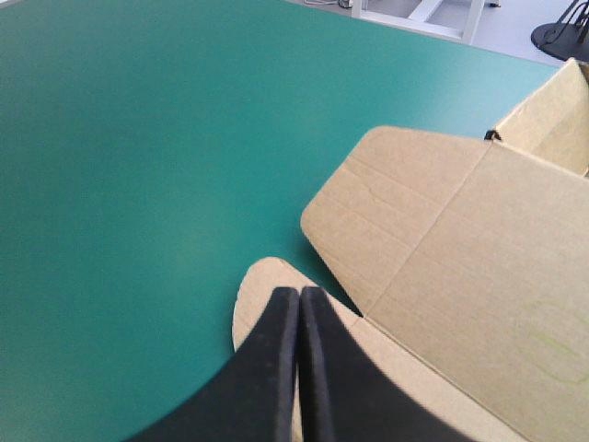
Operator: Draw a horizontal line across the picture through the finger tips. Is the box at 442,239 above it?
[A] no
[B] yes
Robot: [B]
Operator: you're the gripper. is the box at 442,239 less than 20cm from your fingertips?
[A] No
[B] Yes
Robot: [A]
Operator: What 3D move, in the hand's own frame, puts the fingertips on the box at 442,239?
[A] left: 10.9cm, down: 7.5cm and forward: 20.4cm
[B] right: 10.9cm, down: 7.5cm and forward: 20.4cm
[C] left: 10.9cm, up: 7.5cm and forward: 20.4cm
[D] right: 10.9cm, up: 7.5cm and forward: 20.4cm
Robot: [B]
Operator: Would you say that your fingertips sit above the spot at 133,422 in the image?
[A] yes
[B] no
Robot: [A]
